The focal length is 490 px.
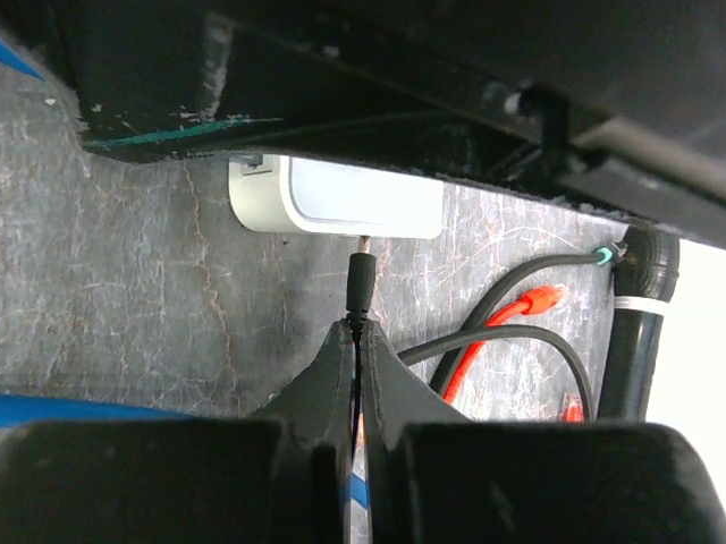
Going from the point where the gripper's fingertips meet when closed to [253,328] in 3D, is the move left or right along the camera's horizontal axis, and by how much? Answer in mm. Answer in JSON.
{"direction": "left", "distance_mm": 30}

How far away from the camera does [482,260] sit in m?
0.23

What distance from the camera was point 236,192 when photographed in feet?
0.41

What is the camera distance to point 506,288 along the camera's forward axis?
0.24 meters

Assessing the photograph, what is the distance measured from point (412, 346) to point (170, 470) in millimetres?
168

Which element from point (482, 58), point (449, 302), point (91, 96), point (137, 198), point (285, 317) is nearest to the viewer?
point (482, 58)

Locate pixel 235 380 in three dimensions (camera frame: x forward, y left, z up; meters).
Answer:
(0.135, 0.035, -0.030)

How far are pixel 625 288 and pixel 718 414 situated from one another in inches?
7.38

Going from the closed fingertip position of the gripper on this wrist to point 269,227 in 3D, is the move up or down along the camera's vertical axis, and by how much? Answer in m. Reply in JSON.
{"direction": "up", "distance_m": 0.029}

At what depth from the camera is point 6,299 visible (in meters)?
0.10

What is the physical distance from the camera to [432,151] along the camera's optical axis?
6.8cm

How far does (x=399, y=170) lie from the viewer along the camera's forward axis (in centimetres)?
7.4

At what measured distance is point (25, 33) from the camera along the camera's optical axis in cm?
6.1

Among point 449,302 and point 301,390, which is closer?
point 301,390

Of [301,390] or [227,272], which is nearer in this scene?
[301,390]

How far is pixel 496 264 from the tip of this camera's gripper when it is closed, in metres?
0.12

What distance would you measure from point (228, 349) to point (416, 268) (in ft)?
0.29

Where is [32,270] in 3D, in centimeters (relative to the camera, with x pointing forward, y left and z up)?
(9.8, 6.7, 0.0)

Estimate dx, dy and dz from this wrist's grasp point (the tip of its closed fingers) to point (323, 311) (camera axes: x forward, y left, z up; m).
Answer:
(0.009, 0.011, 0.005)

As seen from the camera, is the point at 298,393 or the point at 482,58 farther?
the point at 298,393

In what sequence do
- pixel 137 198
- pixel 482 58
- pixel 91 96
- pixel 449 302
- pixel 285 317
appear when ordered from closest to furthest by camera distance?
pixel 482 58 < pixel 91 96 < pixel 137 198 < pixel 285 317 < pixel 449 302

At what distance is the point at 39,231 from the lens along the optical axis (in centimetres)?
9.9

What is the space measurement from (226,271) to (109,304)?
0.03 m

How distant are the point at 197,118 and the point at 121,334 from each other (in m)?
0.06

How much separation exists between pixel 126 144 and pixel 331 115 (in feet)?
0.14

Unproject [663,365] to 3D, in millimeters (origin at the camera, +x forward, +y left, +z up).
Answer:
(477, -294, -92)

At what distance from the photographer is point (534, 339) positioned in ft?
0.93
